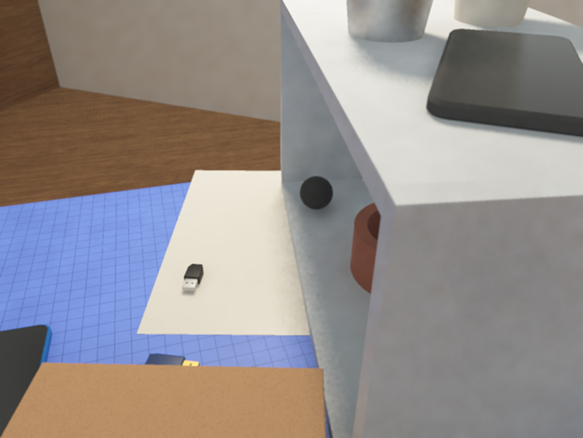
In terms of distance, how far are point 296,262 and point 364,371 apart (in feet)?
0.900

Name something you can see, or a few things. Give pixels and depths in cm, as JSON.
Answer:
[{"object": "phone", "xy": [509, 82], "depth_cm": 24.2}, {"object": "USB stick", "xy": [192, 277], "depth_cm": 45.9}]

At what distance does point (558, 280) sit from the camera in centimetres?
18.7

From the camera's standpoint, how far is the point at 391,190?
16.7 centimetres

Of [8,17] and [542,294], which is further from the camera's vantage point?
[8,17]

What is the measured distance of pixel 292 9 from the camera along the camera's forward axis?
435 mm

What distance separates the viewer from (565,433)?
0.816 ft

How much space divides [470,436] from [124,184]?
231.8 cm

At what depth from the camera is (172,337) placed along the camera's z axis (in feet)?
1.339

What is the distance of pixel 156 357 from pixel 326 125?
32.2 cm

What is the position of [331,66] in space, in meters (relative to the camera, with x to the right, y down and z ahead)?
(0.024, -0.091, 0.290)

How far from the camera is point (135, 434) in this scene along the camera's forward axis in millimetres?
264

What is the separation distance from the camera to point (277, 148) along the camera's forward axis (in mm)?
2709

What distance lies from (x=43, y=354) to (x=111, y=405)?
13.8 centimetres

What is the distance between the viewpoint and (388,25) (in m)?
0.332

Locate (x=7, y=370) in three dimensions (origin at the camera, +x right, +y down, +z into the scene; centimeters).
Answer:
(-21.5, 11.4, 36.8)

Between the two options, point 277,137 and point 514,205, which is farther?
point 277,137
